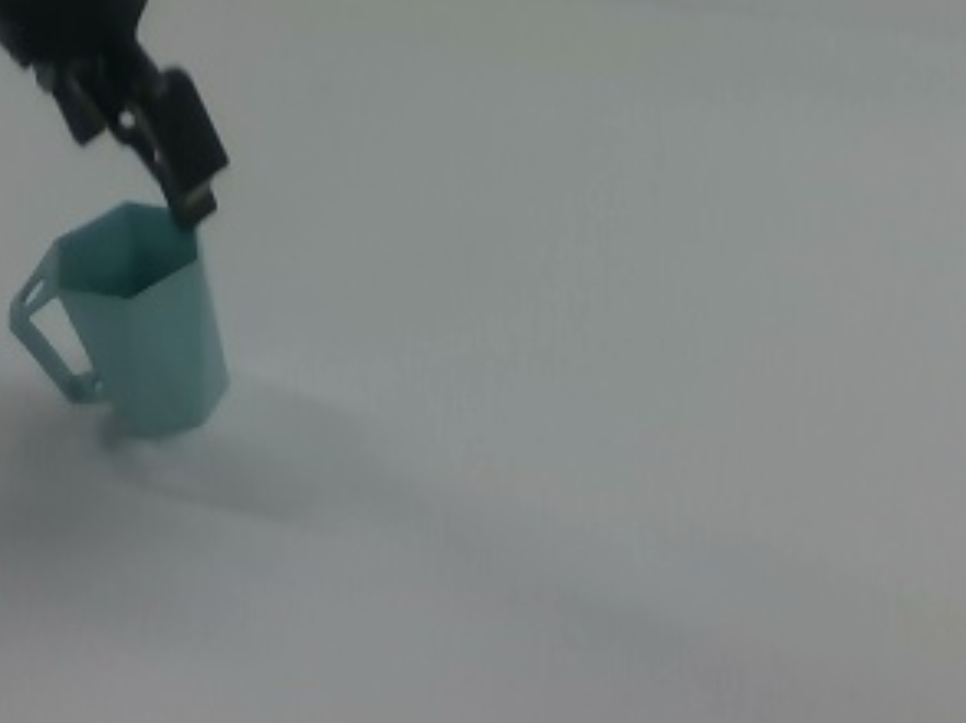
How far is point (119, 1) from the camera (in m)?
0.872
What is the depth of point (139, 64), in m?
0.887
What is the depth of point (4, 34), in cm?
87.6
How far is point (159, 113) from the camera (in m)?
0.872
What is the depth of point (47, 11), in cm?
85.5
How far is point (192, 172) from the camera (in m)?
0.898
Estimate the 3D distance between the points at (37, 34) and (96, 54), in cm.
2.9
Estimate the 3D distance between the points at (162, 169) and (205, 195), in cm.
3.1
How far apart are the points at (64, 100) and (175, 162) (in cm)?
12.1
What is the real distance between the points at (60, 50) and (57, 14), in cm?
2.1
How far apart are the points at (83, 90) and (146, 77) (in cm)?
4.0
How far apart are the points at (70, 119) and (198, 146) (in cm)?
10.5
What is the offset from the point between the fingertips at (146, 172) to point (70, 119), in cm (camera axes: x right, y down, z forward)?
-3.9, -2.6, 1.2
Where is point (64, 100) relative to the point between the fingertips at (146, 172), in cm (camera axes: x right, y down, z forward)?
-4.1, -3.6, 0.4
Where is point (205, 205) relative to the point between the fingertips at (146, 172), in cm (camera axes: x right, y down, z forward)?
3.3, 1.4, -4.3
